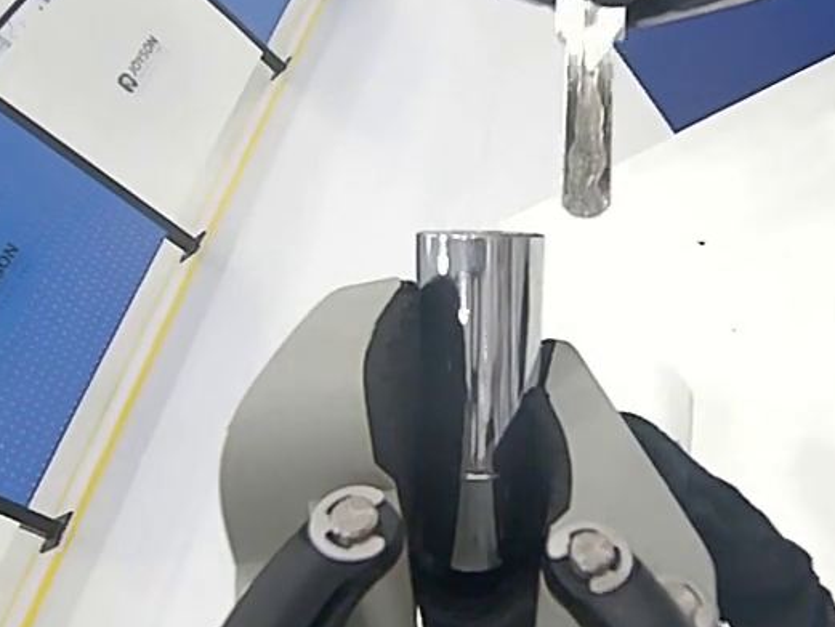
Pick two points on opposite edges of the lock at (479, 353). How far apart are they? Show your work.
Actual span ≈ 4.8 cm
Endpoints: (479, 231), (479, 560)
Span in the image = 560 - 231 = 329 px
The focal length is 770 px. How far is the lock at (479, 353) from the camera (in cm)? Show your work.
Distance = focal length · actual span / span in the image = 770 · 4.8 / 329 = 11.2 cm
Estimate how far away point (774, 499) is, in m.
0.416
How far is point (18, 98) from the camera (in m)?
3.177
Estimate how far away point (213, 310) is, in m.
2.996
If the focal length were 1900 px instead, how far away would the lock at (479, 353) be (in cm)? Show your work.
Distance = focal length · actual span / span in the image = 1900 · 4.8 / 329 = 27.7 cm
